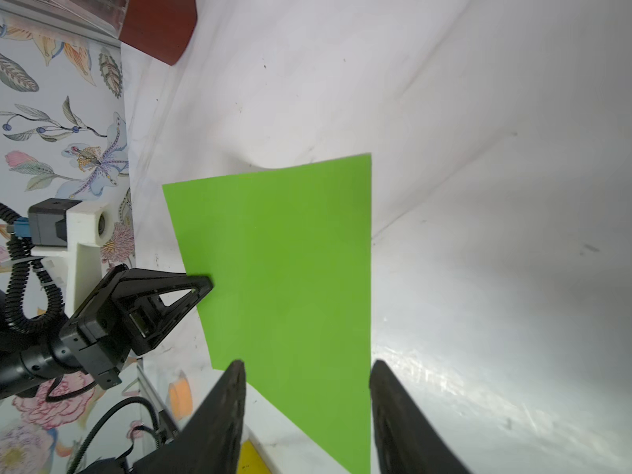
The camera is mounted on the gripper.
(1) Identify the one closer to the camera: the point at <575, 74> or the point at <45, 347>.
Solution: the point at <575, 74>
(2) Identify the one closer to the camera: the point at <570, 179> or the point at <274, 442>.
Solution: the point at <570, 179>
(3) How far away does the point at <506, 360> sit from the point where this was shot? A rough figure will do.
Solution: about 12 cm
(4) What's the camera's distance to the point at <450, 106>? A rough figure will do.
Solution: about 12 cm
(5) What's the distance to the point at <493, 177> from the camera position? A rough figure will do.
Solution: about 11 cm
